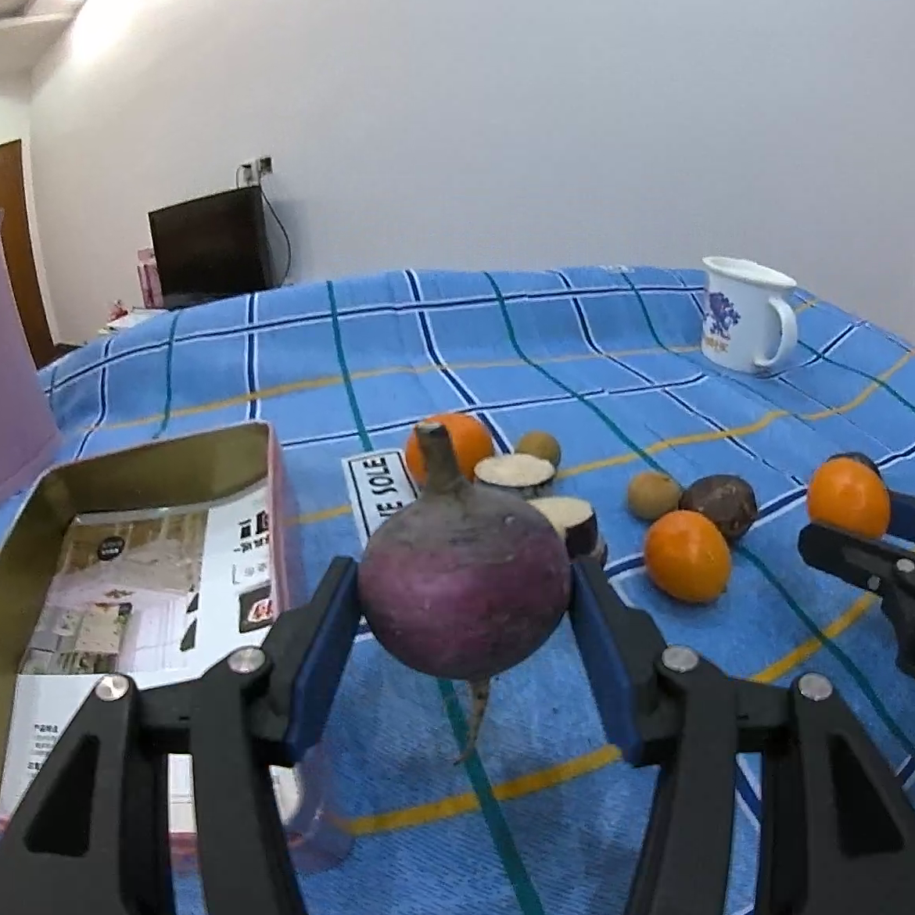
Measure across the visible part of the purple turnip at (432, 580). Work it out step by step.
Real size ≈ 4.5 cm
Edge pixels: (370, 538), (535, 650)
Size in the image = sqrt((535 - 370)^2 + (650 - 538)^2) = 199 px
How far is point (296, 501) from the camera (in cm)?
24.3
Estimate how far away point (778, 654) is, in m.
0.152
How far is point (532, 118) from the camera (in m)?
1.144
